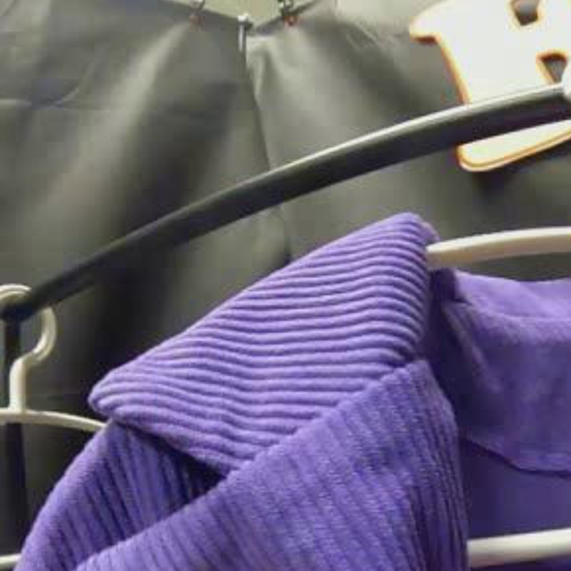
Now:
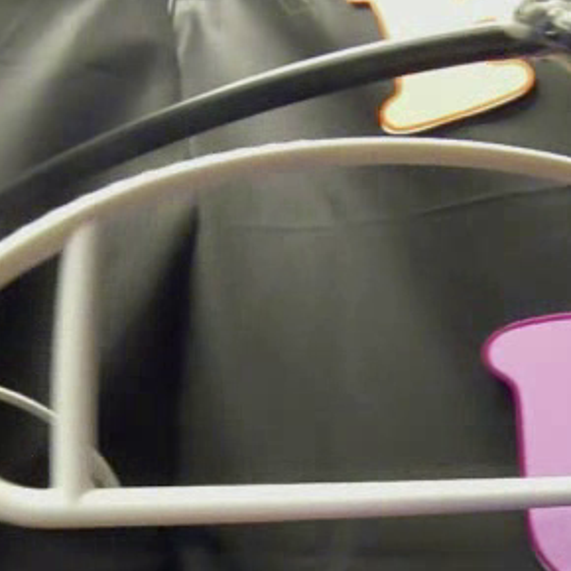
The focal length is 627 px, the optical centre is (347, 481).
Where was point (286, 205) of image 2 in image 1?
hidden
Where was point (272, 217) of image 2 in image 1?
hidden
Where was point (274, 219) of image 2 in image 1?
hidden
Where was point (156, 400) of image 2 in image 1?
hidden
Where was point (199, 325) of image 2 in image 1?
hidden
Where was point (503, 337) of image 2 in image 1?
out of view
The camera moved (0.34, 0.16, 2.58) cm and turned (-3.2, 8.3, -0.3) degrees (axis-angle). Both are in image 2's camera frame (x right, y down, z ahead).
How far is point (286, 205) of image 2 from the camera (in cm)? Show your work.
Match in image 1: hidden, so can't triangulate
Depth: about 58.8 cm
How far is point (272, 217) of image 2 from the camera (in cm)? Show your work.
Match in image 1: hidden, so can't triangulate
Depth: about 59.7 cm
